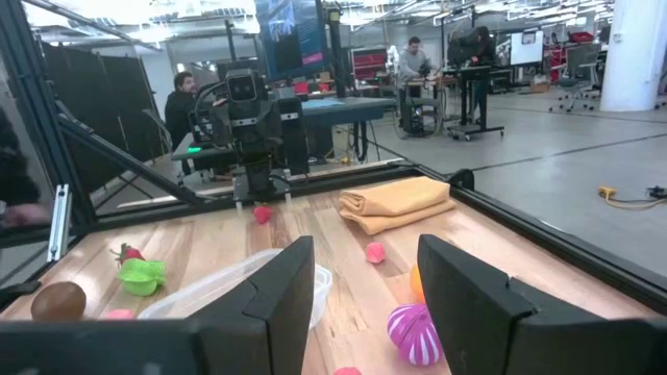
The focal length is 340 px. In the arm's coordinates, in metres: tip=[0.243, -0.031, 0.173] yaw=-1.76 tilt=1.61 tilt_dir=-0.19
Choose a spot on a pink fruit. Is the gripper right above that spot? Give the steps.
Pink fruit: at (376, 248)
Going straight down, the gripper lands: below the image
Error right in the image ≈ 0.038 m
Error up in the image ≈ 0.325 m
Image right, in the arm's axes = (cos(yaw), sin(yaw)) = (cos(-1.76), sin(-1.76)) = (-0.188, -0.982)
Image up, in the arm's axes = (-sin(yaw), cos(yaw)) = (0.982, -0.188)
Move = error right × image right + error up × image up = 0.038 × (-0.188, -0.982) + 0.325 × (0.982, -0.188) = (0.312, -0.098) m
Target = tip + move = (0.243, -0.031) + (0.312, -0.098) = (0.555, -0.129) m
Distance to move = √(0.312² + (-0.098)²) = 0.327 m
Lined up (within 0.02 m)? 0.327 ≥ 0.02, so no
